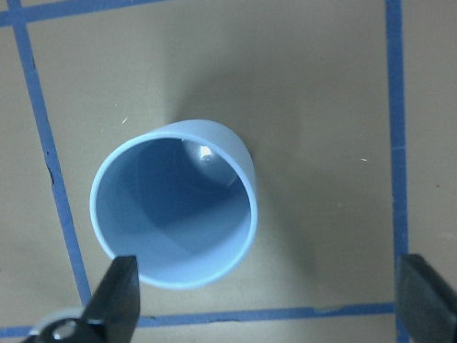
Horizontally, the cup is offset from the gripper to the left.
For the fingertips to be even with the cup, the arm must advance 123 millimetres.
